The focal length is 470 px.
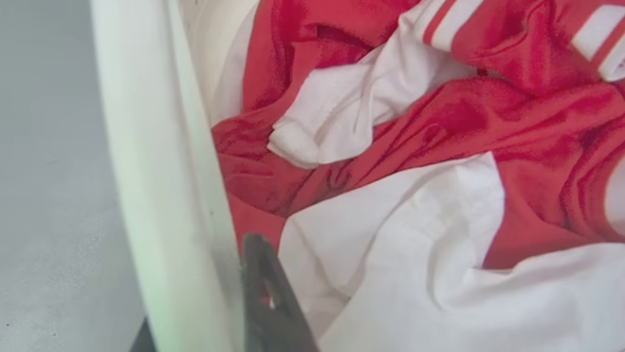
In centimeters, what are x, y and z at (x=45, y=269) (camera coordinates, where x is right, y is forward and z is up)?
(-21.6, 34.6, -7.5)

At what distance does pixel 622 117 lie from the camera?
0.740 feet

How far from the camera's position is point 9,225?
13.83 inches

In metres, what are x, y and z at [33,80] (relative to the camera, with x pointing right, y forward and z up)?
(-0.235, 0.372, 0.083)

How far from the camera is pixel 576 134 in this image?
0.224 meters

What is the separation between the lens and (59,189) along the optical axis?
366mm

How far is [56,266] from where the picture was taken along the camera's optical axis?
0.347 metres

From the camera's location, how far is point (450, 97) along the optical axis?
0.757 feet

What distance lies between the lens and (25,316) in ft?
1.068

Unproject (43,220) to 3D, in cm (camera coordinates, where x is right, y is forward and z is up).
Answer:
(-22.3, 35.8, -3.6)

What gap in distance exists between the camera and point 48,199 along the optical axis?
14.27 inches

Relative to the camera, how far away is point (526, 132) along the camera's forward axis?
21.8 centimetres
